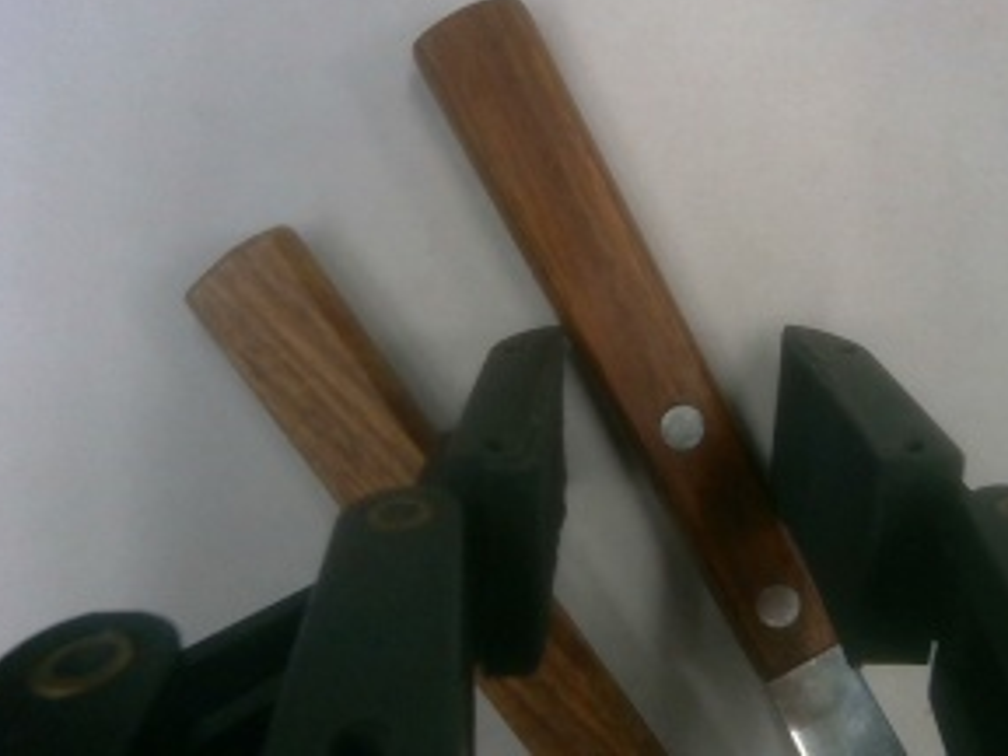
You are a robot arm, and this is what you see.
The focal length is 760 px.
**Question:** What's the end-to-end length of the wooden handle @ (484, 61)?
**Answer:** 9.3 cm

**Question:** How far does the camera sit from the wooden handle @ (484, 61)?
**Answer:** 10.0 cm

